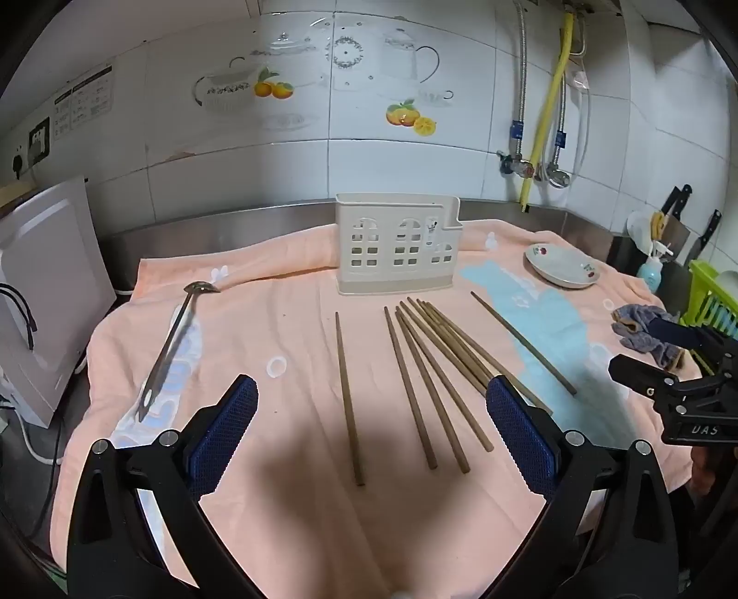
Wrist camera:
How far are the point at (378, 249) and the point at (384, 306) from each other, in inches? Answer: Around 3.2 inches.
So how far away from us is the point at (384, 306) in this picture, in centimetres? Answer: Around 41.2 centimetres.
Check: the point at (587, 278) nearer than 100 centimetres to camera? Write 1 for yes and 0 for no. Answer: 1
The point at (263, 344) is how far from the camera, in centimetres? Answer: Around 32.6 centimetres.
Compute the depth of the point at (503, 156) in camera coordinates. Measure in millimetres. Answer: Around 516 millimetres.
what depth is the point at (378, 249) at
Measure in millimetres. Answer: Around 397 millimetres.
